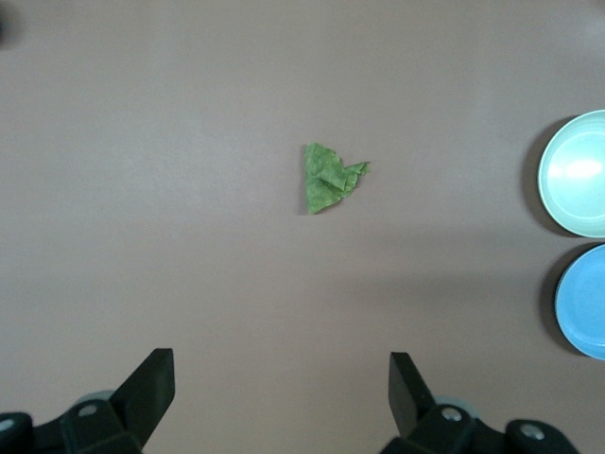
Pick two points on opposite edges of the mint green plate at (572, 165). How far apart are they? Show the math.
Real span ≈ 17.4 cm
Edge pixels: (571, 120), (571, 231)
Span in the image = 231 − 120 = 111 px
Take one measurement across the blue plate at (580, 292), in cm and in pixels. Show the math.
Real span ≈ 15.3 cm
Edge pixels: (580, 256), (580, 350)
Span in the image = 350 − 256 = 94 px
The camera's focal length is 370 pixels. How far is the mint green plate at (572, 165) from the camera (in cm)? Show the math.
Distance from the camera = focal length × real span / span in the image = 370 × 17.4 / 111 = 58.0 cm
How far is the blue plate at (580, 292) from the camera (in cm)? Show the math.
Distance from the camera = focal length × real span / span in the image = 370 × 15.3 / 94 = 60.2 cm
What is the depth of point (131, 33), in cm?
58.7
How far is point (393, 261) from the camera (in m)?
0.61
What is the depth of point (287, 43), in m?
0.58
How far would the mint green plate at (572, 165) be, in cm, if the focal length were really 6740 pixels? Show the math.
Distance from the camera = focal length × real span / span in the image = 6740 × 17.4 / 111 = 1056.5 cm
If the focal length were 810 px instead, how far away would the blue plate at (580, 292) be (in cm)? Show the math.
Distance from the camera = focal length × real span / span in the image = 810 × 15.3 / 94 = 131.8 cm
